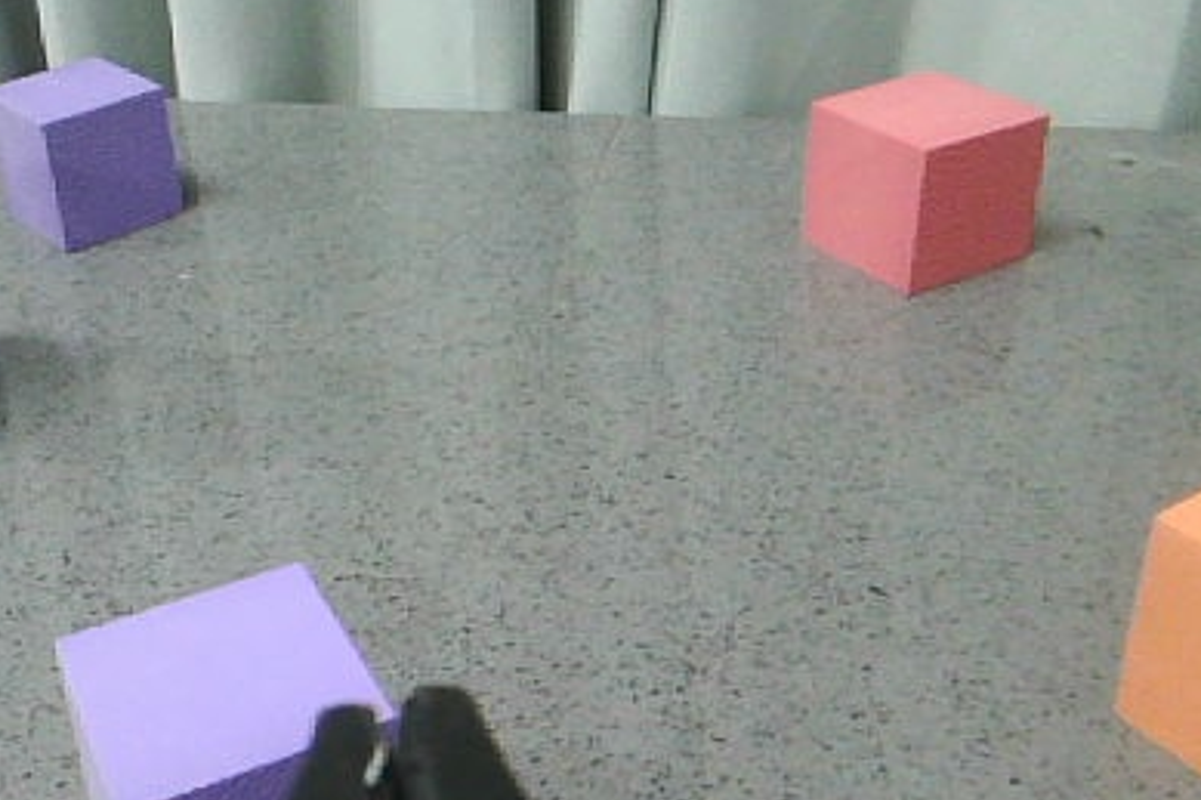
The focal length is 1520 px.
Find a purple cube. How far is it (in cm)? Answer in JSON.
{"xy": [87, 152], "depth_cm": 64.8}
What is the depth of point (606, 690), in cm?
40.8
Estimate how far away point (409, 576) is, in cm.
45.6
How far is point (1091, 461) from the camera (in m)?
0.482
